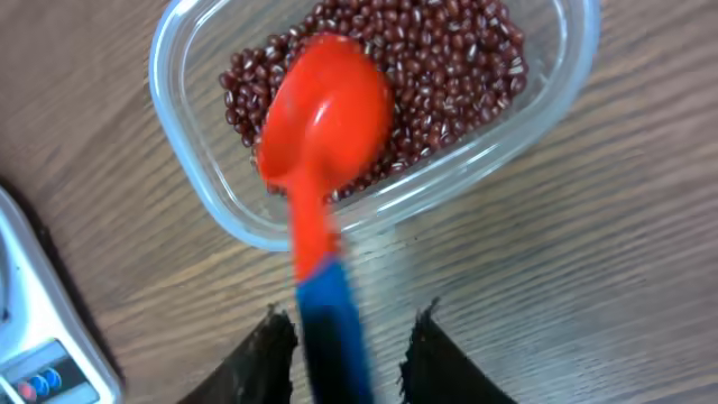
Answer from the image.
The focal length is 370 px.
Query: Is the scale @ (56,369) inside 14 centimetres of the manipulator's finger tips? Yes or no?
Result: no
